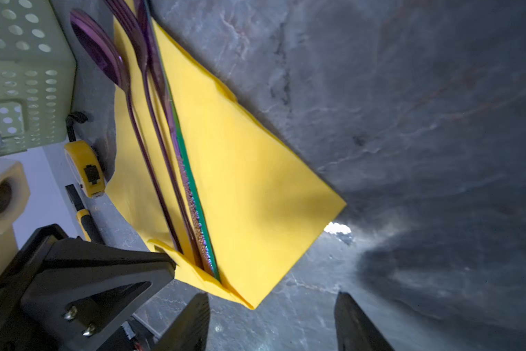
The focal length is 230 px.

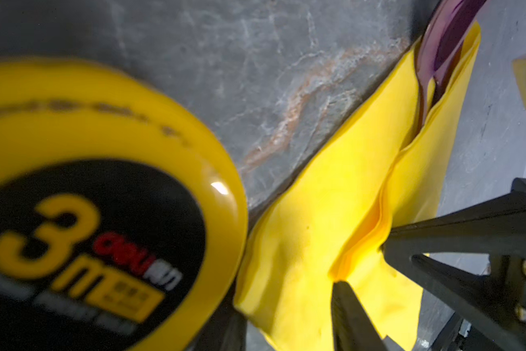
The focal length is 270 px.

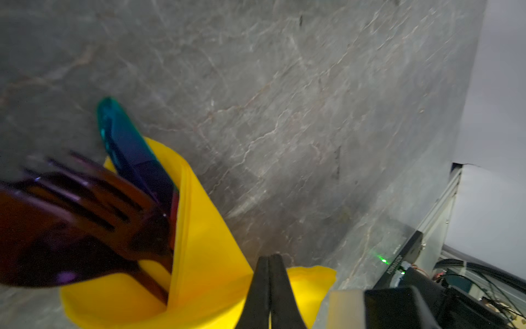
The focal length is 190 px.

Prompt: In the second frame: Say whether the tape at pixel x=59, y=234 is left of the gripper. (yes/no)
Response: Yes.

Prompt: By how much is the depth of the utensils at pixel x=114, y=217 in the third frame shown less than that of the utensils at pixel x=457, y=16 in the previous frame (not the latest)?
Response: 6.0cm.

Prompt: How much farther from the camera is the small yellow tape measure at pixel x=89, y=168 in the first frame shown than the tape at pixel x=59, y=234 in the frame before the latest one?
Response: 23.3cm.

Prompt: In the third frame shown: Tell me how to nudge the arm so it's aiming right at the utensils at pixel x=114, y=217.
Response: Left: 5.8cm, up: 3.8cm.

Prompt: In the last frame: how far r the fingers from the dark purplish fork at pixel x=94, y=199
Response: Approx. 7.8cm.

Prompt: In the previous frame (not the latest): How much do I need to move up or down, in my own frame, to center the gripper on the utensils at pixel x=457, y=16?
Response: Up: 8.1cm.

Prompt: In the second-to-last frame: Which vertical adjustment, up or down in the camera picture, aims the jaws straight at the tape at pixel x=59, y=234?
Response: Up.

